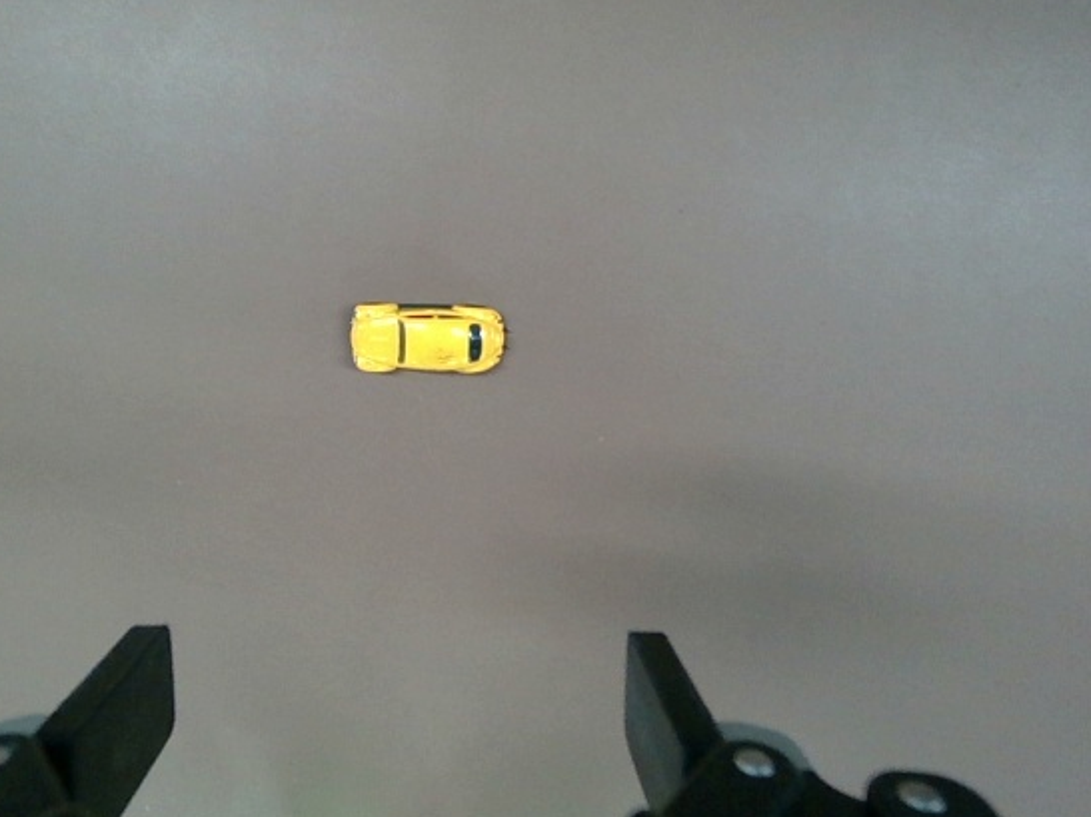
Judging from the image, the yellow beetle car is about 10.3 cm long.
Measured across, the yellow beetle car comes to 4.6 cm.
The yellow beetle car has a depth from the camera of 52.0 cm.
